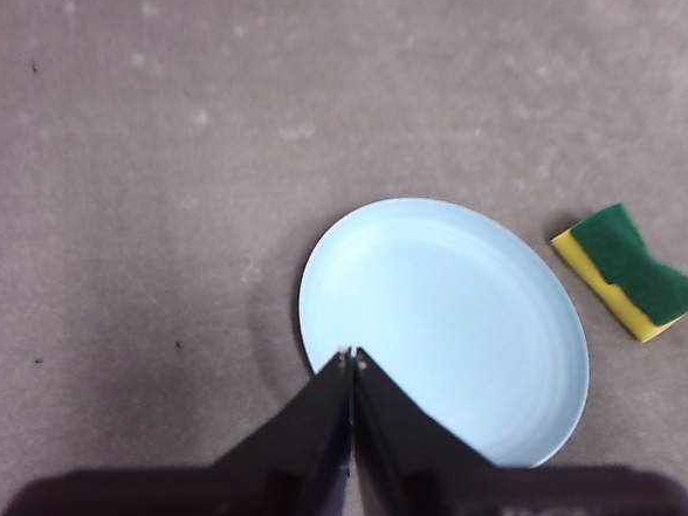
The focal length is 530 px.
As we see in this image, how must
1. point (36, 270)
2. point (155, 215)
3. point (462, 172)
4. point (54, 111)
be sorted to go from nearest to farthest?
point (36, 270) < point (155, 215) < point (54, 111) < point (462, 172)

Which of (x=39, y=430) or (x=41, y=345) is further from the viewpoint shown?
(x=41, y=345)

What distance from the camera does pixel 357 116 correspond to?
0.48 m

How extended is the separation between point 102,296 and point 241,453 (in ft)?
0.92

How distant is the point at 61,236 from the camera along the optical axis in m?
0.34

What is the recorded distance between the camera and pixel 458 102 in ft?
1.75

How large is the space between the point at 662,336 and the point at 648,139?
0.26m

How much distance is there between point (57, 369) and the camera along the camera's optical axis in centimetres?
30.0

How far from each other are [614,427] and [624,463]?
24 millimetres

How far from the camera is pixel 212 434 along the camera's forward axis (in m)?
0.30

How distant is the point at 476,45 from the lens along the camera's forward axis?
23.72 inches

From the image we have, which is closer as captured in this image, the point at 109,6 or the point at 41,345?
the point at 41,345

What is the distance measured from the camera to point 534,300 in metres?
0.41

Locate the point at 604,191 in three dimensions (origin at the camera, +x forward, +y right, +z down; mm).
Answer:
(515, 253, -65)

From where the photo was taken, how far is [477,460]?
79mm

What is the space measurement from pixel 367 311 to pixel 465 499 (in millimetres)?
315

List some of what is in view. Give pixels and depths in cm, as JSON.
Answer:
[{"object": "table", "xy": [144, 210], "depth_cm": 37.2}, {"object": "plate", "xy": [444, 328], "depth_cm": 37.6}]

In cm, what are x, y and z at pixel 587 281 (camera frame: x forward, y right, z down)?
(43.9, 20.2, 1.9)
